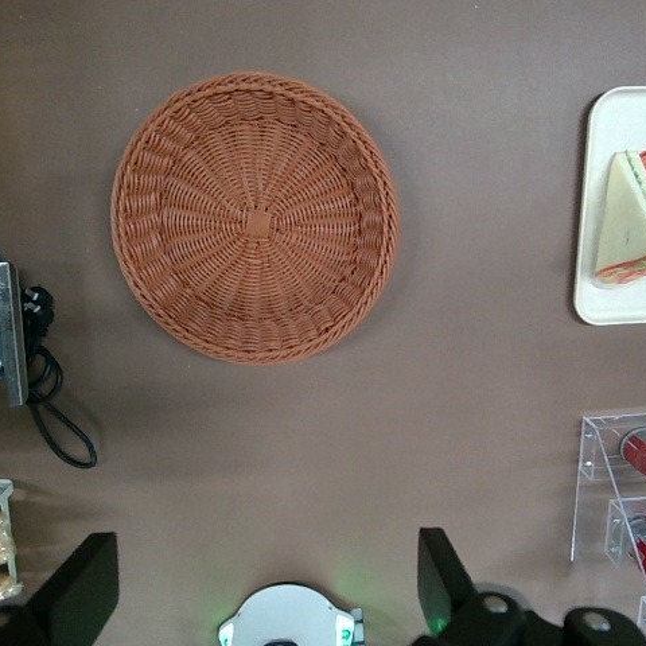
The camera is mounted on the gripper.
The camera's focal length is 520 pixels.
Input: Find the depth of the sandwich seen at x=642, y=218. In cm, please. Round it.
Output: 53 cm
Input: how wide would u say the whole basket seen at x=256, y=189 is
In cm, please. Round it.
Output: 29 cm
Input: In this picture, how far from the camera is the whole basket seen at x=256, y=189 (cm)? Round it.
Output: 56 cm
